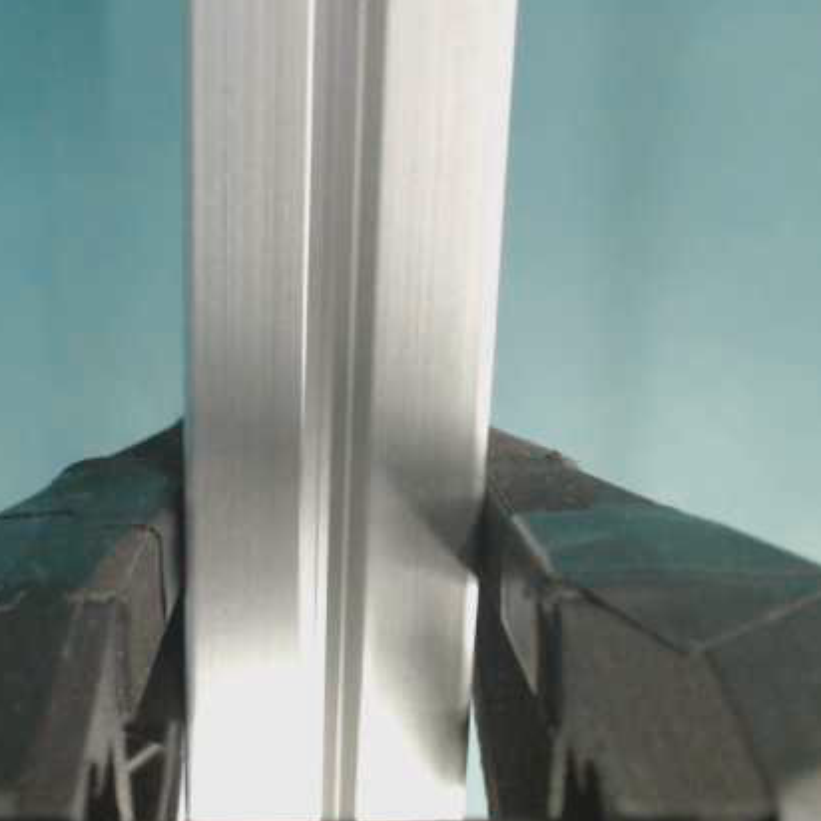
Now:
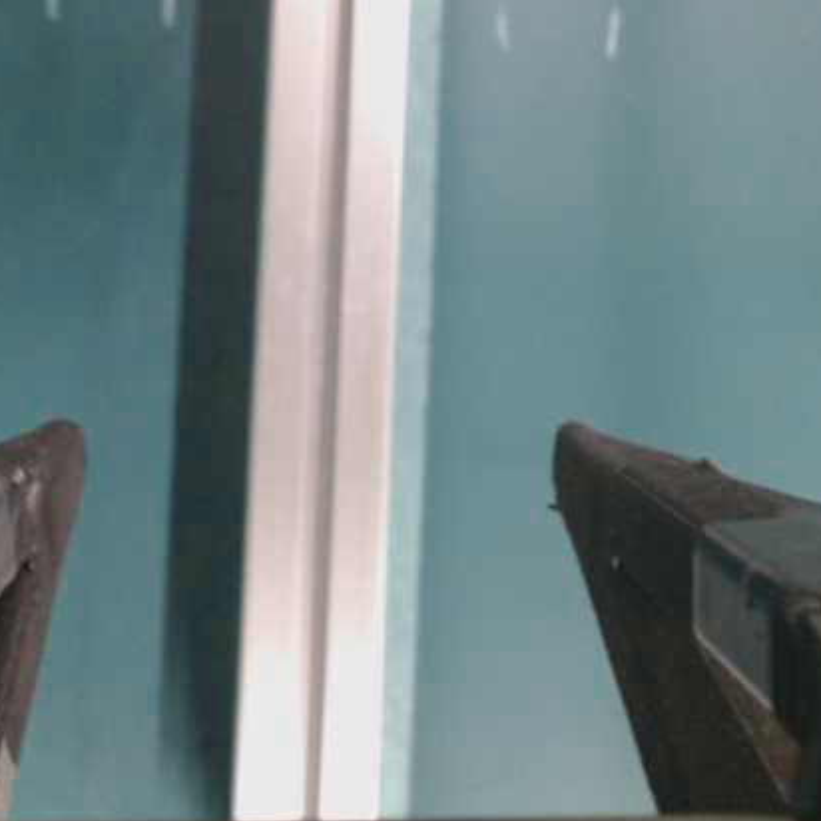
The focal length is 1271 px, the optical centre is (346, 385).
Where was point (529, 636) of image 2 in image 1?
[549, 279]
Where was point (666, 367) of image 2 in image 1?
[699, 31]
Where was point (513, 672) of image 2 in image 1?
[533, 309]
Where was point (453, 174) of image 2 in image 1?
out of view
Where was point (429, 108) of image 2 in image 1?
out of view
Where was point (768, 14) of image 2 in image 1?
out of view
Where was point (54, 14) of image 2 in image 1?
out of view
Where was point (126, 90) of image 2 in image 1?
out of view
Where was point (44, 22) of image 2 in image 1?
out of view
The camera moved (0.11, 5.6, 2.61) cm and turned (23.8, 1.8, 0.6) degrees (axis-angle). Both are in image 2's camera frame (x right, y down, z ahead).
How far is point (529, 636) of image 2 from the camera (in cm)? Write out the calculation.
Match in image 1: (549, 279)
Lens distortion: small
Without the rotation = (549, 279) rotated by (-23.8, -1.8, -0.6) degrees = (519, 821)
Parallax in y = 821 − 636 = 185 px
Pixels from centre = 821 − 385 = 436 px
Depth = (focal length × move down − pixels from centre × move ahead) ÷ parallax = (1271 × 5.6 − 436 × 2.61) ÷ 185 = (7117.6 − 1137.96) ÷ 185 = 5979.64 ÷ 185 = 32.3 cm
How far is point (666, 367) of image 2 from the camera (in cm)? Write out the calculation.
Match in image 1: (699, 31)
Lens distortion: small
Without the rotation = (699, 31) rotated by (-23.8, -1.8, -0.6) degrees = (646, 566)
Parallax in y = 566 − 367 = 199 px
Pixels from centre = 566 − 385 = 181 px
Depth = (focal length × move down − pixels from centre × move ahead) ÷ parallax = (1271 × 5.6 − 181 × 2.61) ÷ 199 = (7117.6 − 472.41) ÷ 199 = 6645.19 ÷ 199 = 33.4 cm
